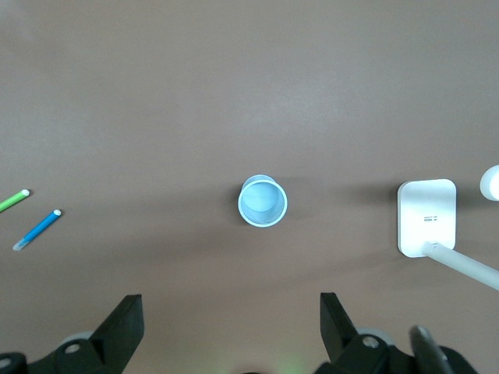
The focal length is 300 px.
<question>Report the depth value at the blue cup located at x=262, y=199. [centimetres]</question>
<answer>~64.2cm.</answer>
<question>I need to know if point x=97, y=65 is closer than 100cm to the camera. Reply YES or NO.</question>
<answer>YES.</answer>
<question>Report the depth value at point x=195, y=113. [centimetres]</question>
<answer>~62.6cm.</answer>
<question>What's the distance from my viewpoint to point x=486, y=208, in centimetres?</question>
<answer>~65.6cm.</answer>
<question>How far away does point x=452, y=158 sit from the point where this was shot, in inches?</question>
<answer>~25.2in.</answer>
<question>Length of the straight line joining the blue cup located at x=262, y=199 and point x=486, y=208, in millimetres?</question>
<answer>~493mm.</answer>
